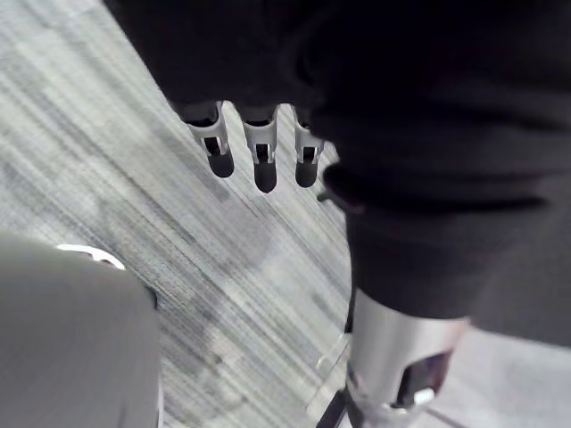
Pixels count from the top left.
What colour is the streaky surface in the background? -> It is grey.
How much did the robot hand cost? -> The photo can't tell that.
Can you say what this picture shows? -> It is a close view of black and silver robot parts, with some finger-like tips, above a streaky grey surface.
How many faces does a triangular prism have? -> A triangular prism has five faces.
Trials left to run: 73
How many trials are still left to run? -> There are 73 trials left to run.
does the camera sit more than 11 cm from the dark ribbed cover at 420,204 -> no
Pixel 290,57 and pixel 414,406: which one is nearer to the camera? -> pixel 290,57
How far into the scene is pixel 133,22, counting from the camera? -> around 6.8 cm
